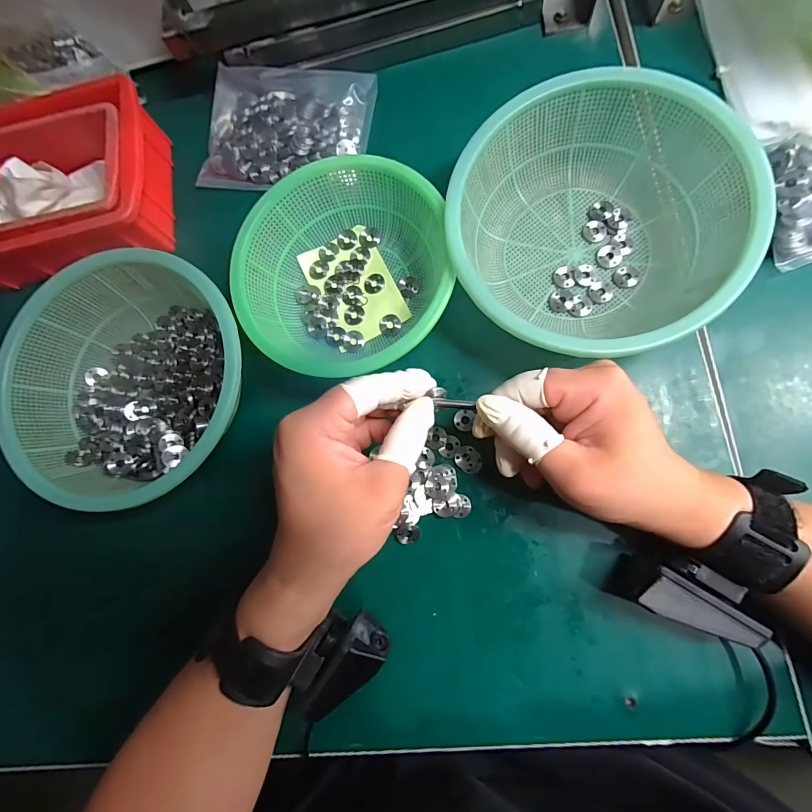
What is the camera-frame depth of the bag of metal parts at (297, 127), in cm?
35.6
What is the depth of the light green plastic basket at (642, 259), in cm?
26.9
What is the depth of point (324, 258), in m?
0.272
